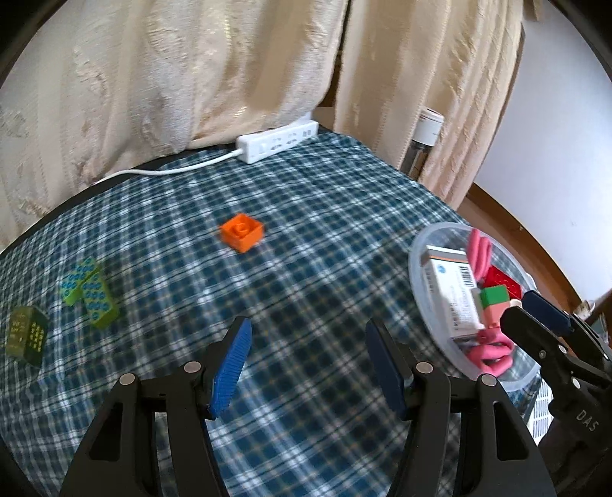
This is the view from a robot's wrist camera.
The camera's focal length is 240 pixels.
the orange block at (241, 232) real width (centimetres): 4
